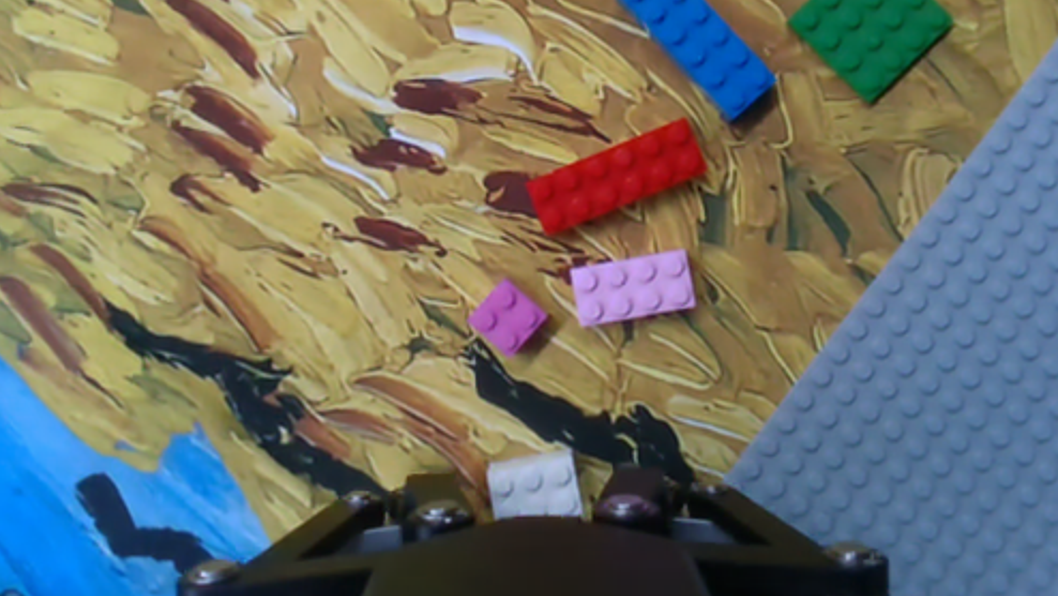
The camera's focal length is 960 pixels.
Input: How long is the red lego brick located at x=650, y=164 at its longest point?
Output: About 4.7 cm, I think.
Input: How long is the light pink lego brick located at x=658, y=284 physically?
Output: Maybe 3.1 cm.
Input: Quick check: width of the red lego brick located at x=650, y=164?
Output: Somewhere near 1.6 cm.
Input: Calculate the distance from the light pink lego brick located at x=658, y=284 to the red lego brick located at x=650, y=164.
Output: roughly 3.2 cm
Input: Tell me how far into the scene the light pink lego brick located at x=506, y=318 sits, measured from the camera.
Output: It's about 26.2 cm away.
